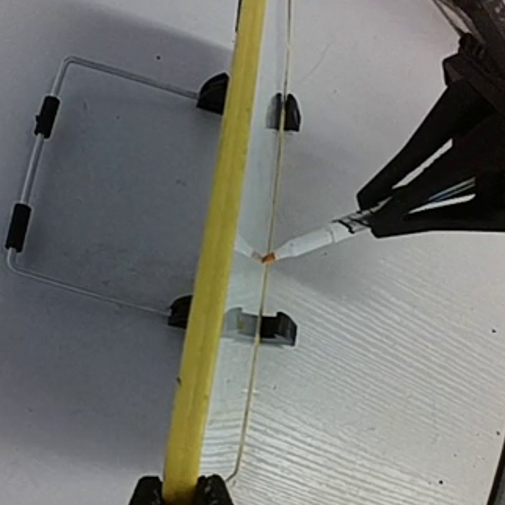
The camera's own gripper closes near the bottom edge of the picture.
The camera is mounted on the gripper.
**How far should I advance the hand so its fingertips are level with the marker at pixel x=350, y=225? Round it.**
6 in along the approach axis.

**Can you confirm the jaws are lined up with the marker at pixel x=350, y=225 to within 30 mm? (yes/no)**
No

